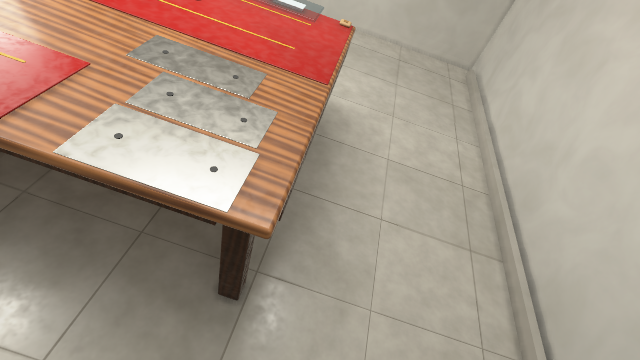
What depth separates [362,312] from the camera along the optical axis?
1.63 metres

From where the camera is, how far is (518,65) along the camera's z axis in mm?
2923

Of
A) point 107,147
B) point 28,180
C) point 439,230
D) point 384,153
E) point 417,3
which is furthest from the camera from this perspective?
point 417,3

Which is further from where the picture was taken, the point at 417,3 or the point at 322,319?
the point at 417,3

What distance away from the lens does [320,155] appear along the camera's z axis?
232.9cm

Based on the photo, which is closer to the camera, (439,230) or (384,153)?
(439,230)

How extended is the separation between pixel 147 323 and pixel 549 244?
2.09m

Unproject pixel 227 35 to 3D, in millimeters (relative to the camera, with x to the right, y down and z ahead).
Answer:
(-453, -708, 1612)

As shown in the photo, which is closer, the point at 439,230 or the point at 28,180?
the point at 28,180

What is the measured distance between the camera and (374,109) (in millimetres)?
2917

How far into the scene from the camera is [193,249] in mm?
1627

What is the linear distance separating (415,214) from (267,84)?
1.31m

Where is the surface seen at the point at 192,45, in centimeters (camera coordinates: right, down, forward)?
(-57.6, -60.8, 148.7)

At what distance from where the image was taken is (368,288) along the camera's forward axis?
1726mm

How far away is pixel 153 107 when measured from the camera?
1.15 m

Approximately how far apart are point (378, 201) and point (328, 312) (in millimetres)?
840

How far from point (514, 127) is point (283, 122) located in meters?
2.19

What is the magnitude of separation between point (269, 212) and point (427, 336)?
3.814ft

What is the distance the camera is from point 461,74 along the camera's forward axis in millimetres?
3930

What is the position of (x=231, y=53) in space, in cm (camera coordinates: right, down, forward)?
(-41.0, -58.6, 152.5)

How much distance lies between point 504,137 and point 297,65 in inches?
79.39

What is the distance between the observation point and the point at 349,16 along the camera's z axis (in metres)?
3.94

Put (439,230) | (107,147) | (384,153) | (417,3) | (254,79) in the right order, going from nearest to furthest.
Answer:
1. (107,147)
2. (254,79)
3. (439,230)
4. (384,153)
5. (417,3)
